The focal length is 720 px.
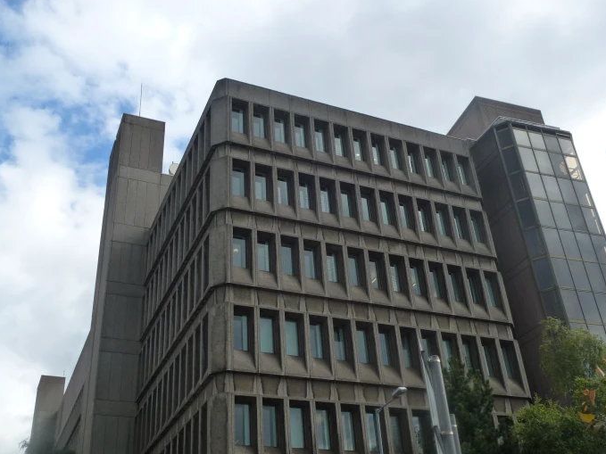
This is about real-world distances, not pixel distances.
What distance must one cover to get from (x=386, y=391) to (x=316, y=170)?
46.8 feet

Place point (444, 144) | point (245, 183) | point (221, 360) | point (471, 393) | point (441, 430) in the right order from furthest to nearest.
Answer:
point (444, 144) → point (245, 183) → point (221, 360) → point (471, 393) → point (441, 430)

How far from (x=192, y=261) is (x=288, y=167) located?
821cm

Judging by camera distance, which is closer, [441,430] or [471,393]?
[441,430]

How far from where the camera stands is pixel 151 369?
49587 mm

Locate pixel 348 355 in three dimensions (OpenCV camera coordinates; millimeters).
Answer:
(2472, 6979, 39125)

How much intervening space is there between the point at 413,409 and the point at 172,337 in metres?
15.9

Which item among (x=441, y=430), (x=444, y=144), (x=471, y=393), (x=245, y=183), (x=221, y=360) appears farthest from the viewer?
(x=444, y=144)

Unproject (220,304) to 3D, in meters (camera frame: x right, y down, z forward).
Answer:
(-4.22, 3.99, 37.14)

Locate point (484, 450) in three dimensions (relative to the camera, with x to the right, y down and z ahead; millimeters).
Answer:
(7261, 8978, 28779)

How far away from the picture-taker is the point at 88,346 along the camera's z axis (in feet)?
203

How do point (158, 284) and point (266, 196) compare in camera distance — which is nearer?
point (266, 196)

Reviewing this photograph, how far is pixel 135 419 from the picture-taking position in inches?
2020

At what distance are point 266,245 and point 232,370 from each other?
8.51 m

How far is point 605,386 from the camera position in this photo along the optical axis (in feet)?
99.2

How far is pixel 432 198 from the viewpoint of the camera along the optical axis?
159 ft

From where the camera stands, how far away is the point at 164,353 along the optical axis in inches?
1815

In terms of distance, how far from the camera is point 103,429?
164 feet

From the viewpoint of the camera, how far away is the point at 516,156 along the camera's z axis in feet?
166

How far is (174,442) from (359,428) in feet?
35.5

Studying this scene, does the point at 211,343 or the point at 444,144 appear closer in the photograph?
the point at 211,343

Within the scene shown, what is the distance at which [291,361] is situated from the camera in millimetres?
37389

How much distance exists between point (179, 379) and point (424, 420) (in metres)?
14.0
